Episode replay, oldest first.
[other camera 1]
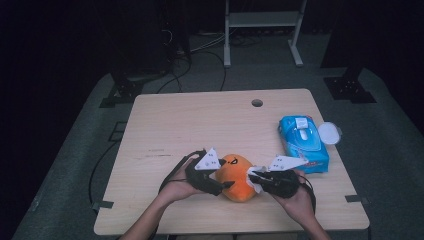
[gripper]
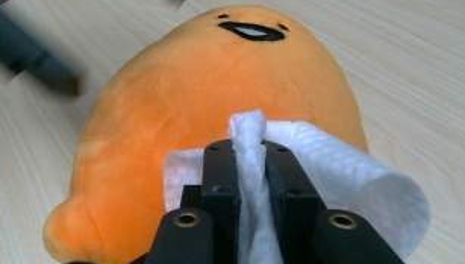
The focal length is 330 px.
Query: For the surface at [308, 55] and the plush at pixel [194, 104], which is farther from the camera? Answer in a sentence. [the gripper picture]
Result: The surface at [308, 55] sits farther back.
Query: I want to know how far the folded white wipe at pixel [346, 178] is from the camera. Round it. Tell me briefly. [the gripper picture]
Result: 0.10 metres from the camera.
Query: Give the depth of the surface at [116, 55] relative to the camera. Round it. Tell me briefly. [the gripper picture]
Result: 0.29 metres.
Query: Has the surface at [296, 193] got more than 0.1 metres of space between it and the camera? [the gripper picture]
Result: No.
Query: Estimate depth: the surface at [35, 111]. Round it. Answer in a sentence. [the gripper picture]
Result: I'd estimate 0.25 metres.
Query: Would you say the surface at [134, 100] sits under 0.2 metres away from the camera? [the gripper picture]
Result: Yes.
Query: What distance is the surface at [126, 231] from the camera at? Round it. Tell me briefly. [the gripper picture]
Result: Depth: 0.09 metres.
